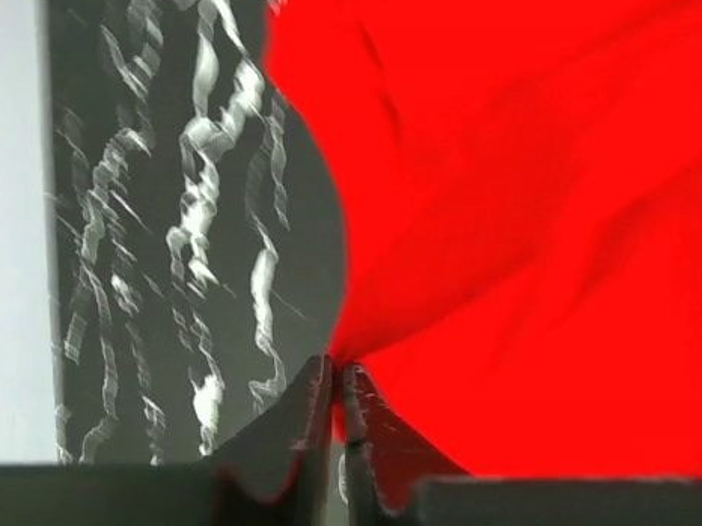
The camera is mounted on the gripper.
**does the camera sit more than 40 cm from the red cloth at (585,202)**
No.

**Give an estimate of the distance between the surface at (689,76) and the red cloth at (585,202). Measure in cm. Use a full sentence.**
The segment joining the surface at (689,76) and the red cloth at (585,202) has a length of 5.6 cm.

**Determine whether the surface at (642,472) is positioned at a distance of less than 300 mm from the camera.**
Yes.

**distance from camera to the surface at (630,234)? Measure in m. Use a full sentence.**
The camera is separated from the surface at (630,234) by 0.225 m.

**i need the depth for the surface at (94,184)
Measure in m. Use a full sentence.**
The depth of the surface at (94,184) is 0.335 m.

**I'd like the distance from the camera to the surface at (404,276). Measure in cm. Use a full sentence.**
The camera sees the surface at (404,276) at a depth of 25.7 cm.

